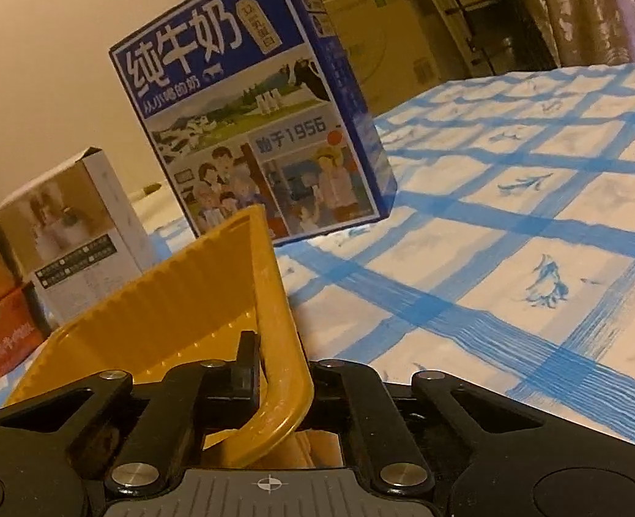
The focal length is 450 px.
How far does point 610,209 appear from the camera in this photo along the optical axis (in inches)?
11.44

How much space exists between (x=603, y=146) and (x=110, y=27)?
1291mm

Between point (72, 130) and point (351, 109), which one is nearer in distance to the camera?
point (351, 109)

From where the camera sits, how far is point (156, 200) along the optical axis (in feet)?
3.754

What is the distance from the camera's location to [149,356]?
1.089 ft

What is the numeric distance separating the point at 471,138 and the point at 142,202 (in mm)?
938

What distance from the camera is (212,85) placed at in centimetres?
43.6

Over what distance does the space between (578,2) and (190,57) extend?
5.153 ft

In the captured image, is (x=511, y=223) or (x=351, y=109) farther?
(x=351, y=109)

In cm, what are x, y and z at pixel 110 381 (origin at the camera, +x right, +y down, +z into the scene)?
(-4.2, 2.6, 8.4)

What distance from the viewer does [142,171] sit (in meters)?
1.260

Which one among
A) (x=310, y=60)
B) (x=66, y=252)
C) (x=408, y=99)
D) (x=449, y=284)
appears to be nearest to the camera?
(x=449, y=284)

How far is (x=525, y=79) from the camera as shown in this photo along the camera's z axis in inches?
30.01

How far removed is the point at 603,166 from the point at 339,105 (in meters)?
0.256

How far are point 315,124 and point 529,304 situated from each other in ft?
0.891

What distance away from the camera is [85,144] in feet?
3.834

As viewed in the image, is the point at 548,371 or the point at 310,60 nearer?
the point at 548,371

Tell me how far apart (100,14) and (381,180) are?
1144mm

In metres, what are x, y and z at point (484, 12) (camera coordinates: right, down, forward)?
(0.644, -0.892, 1.443)

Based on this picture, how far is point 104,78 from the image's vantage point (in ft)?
3.780

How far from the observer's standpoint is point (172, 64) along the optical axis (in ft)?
1.425

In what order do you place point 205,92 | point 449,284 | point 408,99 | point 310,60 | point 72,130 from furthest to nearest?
point 72,130
point 408,99
point 205,92
point 310,60
point 449,284

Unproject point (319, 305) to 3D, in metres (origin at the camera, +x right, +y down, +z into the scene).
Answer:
(0.002, 0.036, 0.352)
